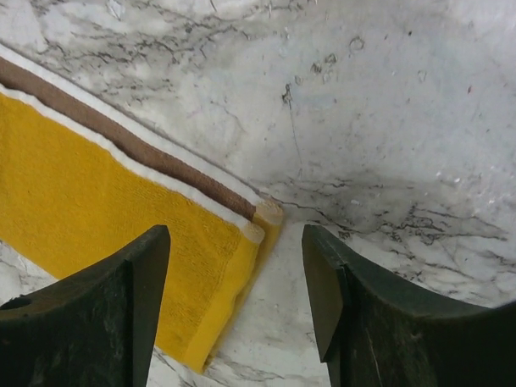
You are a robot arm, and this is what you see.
how far is the towel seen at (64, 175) away from the gripper tips
Measure in centimeters. Leave out the unit.
Answer:
14.1
